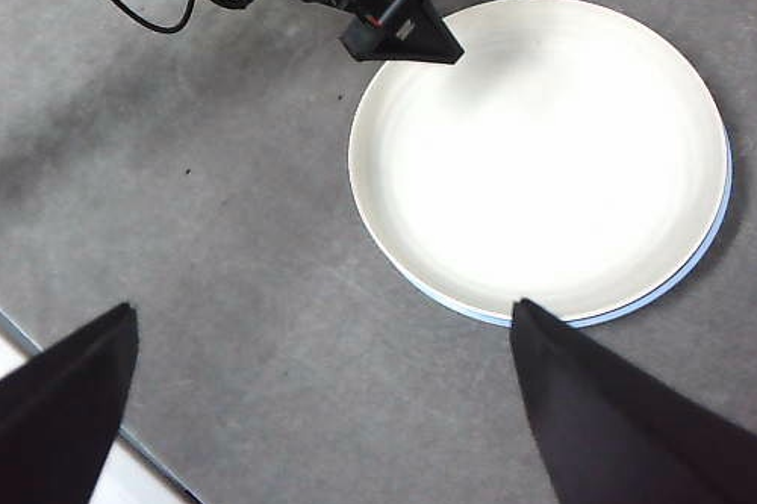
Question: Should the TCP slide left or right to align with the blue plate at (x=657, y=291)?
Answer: right

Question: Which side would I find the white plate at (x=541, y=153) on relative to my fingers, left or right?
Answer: right

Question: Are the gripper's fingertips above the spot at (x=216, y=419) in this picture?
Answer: yes

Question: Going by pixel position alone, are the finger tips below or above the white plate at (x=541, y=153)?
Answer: below

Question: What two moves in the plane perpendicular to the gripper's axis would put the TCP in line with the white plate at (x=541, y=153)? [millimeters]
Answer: 131 millimeters to the right, 74 millimeters down

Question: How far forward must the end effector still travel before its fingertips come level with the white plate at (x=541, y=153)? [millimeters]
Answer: 281 millimeters

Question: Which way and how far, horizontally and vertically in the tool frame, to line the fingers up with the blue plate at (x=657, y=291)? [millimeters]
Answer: 167 millimeters to the right, 114 millimeters down

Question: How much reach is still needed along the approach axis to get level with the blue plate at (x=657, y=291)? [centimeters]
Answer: 19.2 centimeters

